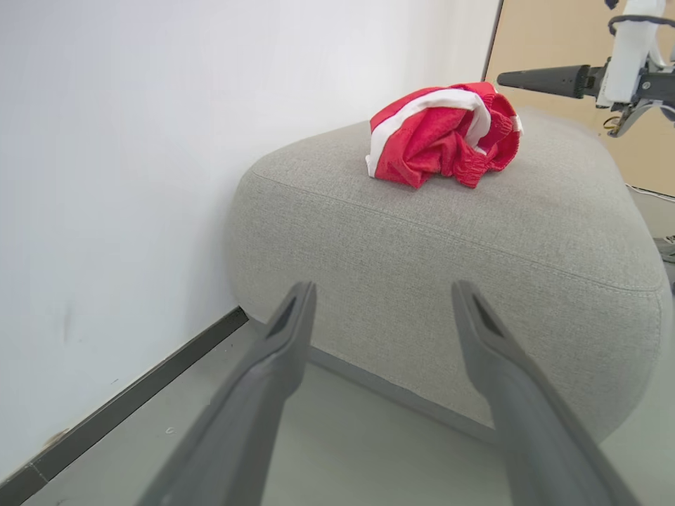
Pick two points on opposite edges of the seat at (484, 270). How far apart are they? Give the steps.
Physical size ≈ 53.1 cm
Endpoints: (223, 249), (669, 285)
Size in pixels = √((669 − 223)² + (285 − 249)²) = 447 px
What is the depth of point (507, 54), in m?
1.678
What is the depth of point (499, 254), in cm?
34.3
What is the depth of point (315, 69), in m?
0.594
